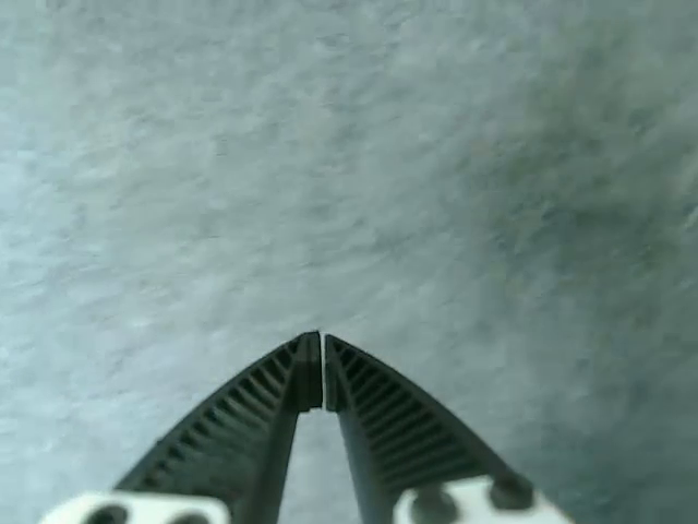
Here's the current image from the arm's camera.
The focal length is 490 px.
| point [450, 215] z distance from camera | 10.2 inches |
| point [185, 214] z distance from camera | 11.5 inches |
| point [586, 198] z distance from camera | 9.7 inches |
